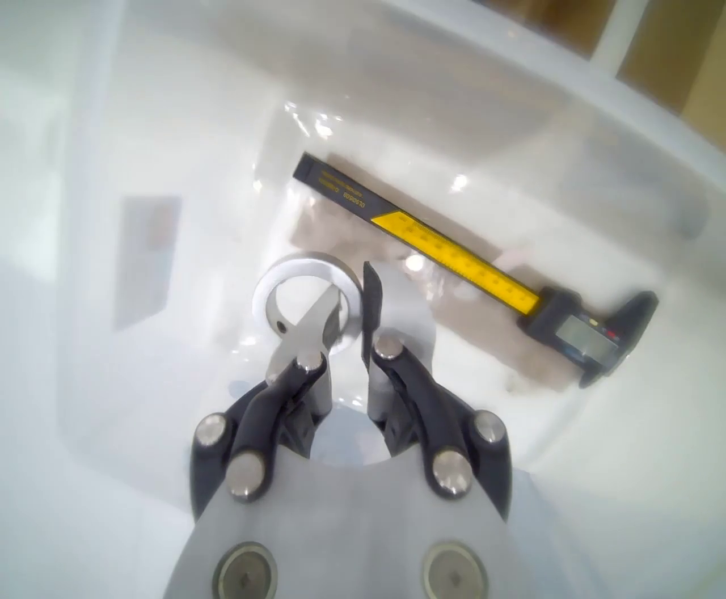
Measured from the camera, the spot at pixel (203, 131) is 16.1 cm away.
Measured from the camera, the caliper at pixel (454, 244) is 15.6 cm away.
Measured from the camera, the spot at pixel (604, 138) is 14.0 cm away.
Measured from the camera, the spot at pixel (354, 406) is 20.3 cm away.
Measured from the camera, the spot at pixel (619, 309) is 16.3 cm away.
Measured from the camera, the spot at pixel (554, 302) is 15.1 cm away.
